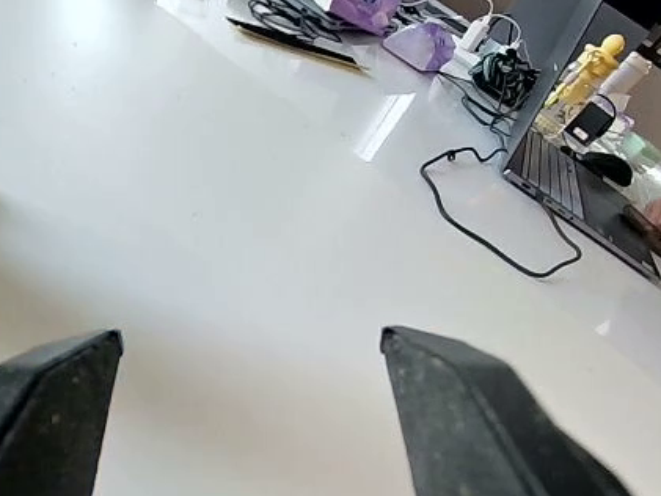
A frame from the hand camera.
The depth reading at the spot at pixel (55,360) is 6.9 centimetres.
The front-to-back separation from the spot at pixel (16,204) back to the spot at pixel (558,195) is 46.6 centimetres.
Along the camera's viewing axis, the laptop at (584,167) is 89.5 centimetres out.
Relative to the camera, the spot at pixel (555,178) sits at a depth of 74.1 centimetres.
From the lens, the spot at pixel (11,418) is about 5.6 centimetres away.
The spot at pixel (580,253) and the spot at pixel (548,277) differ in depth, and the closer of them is the spot at pixel (548,277).
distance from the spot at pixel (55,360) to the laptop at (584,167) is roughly 96.1 centimetres
